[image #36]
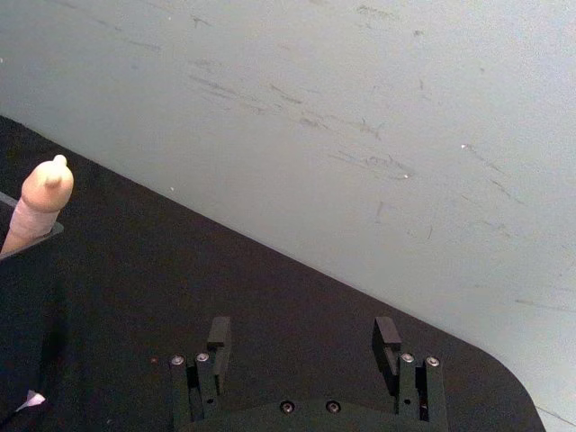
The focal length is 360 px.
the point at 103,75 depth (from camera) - 0.44 m
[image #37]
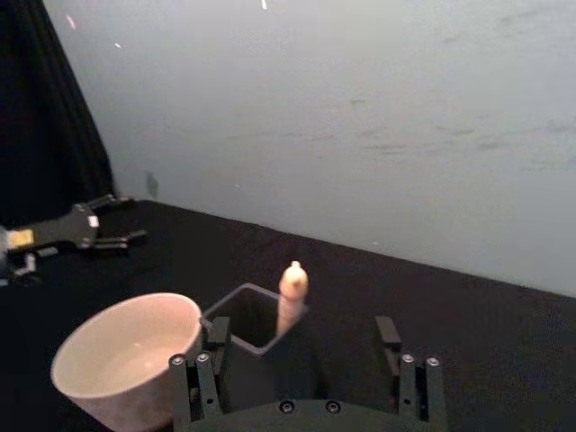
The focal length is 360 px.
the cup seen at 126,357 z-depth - 0.37 m
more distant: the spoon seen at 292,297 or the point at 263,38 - The point at 263,38
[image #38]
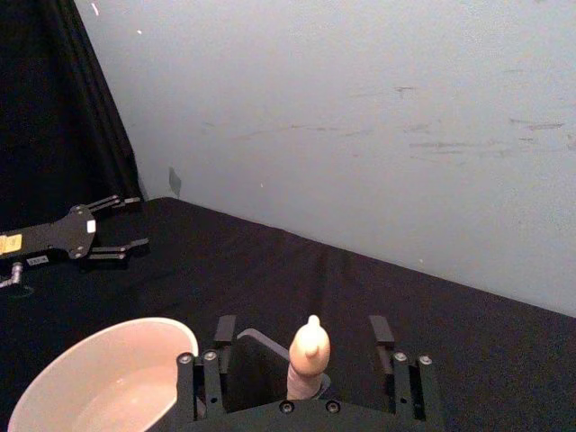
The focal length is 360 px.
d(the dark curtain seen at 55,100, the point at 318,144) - 0.77 m
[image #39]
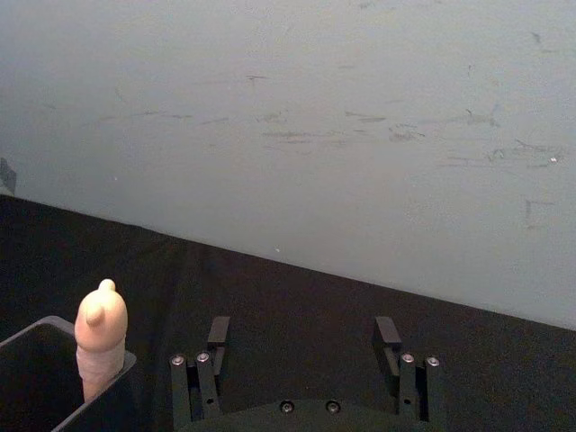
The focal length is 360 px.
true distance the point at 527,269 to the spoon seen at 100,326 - 0.35 m
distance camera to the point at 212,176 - 0.46 m
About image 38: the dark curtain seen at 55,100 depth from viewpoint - 0.89 m
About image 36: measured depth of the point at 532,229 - 0.36 m
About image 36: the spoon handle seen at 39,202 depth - 0.14 m
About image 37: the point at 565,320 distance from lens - 0.35 m
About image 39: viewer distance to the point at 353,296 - 0.37 m
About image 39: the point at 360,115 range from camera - 0.34 m
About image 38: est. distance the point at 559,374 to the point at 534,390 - 0.03 m
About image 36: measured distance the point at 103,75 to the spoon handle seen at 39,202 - 0.37 m
